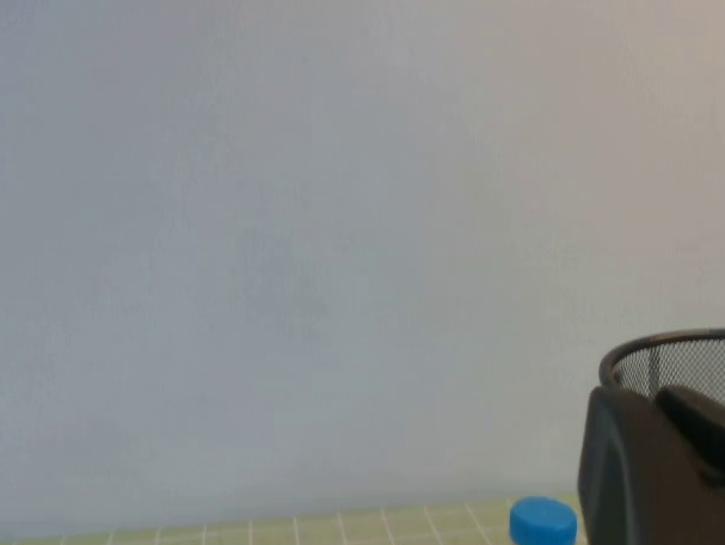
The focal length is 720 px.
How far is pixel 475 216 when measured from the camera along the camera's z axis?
765 millimetres

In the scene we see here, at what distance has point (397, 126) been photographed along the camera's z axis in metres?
0.73

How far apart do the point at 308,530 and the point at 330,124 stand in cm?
42.6

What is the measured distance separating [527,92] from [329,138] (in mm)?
210

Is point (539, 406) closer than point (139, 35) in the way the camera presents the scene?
No

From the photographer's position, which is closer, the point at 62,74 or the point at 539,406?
the point at 62,74

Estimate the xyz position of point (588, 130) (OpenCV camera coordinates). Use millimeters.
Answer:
(237, -149, 764)

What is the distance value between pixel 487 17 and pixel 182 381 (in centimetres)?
48.5

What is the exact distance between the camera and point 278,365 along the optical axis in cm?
76.7

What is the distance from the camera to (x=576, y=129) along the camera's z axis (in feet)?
2.50

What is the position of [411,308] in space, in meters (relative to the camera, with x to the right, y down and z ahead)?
(0.053, 0.039, 0.776)

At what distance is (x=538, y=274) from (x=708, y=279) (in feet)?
0.66

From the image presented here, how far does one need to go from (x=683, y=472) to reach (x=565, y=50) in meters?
0.73

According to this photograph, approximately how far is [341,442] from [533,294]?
26.8cm

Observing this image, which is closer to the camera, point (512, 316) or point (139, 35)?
point (139, 35)

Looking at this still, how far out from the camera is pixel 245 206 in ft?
2.38

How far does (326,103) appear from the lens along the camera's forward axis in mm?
719

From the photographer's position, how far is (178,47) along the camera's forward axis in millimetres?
690

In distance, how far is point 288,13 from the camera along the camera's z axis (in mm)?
699

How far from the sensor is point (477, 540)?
0.74 meters

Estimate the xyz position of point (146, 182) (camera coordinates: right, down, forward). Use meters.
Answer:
(-0.211, -0.088, 0.709)
